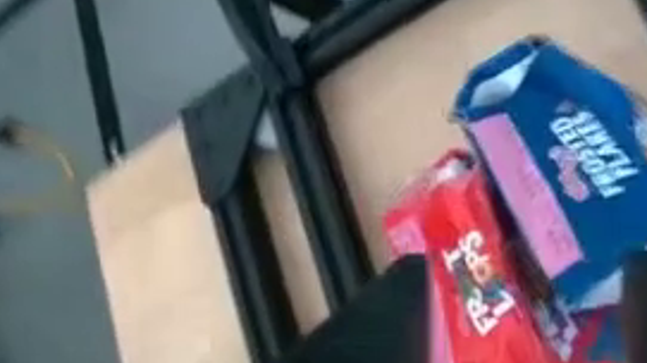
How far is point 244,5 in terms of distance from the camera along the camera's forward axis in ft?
1.351

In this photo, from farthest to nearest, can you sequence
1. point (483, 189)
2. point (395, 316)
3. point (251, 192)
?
point (251, 192) > point (483, 189) > point (395, 316)

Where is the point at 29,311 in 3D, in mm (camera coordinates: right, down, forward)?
(-700, 313, 2031)

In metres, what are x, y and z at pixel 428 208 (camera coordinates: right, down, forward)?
(0.033, 0.009, 0.241)

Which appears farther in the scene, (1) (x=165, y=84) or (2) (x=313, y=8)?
(1) (x=165, y=84)

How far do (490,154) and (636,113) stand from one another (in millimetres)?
46

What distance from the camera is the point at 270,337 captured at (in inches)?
16.15

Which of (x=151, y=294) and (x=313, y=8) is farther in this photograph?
(x=151, y=294)

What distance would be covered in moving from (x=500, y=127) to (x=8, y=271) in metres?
2.064

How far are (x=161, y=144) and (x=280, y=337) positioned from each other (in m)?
0.160

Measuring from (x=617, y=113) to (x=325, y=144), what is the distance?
214mm

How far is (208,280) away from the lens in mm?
466

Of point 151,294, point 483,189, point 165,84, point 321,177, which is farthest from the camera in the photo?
point 165,84

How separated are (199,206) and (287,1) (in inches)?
5.33

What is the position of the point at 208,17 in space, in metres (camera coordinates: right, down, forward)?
(-0.241, -0.356, 1.719)

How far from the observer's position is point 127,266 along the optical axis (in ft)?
1.677

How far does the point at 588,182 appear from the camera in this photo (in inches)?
8.18

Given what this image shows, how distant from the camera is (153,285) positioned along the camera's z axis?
0.495 m

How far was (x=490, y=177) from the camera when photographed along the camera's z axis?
23.0cm

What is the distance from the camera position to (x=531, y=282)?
0.726 feet

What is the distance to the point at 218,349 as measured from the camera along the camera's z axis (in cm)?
45.4

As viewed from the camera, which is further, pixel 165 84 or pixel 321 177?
pixel 165 84

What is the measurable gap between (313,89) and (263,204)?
2.74 inches
